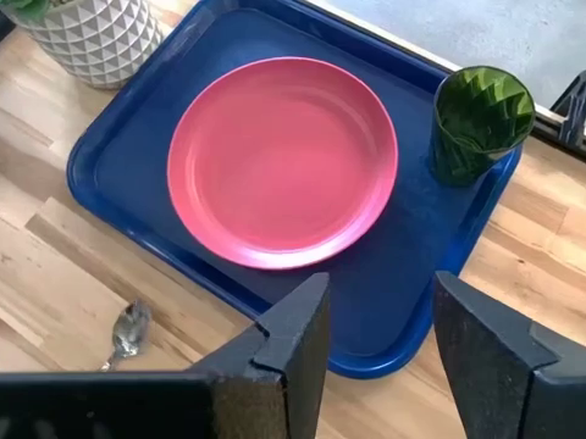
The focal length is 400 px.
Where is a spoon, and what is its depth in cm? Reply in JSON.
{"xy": [130, 328], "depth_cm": 42.0}
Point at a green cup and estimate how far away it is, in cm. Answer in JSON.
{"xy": [482, 105], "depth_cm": 39.9}
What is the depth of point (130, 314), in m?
0.425
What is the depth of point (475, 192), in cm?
45.2
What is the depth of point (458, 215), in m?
0.446
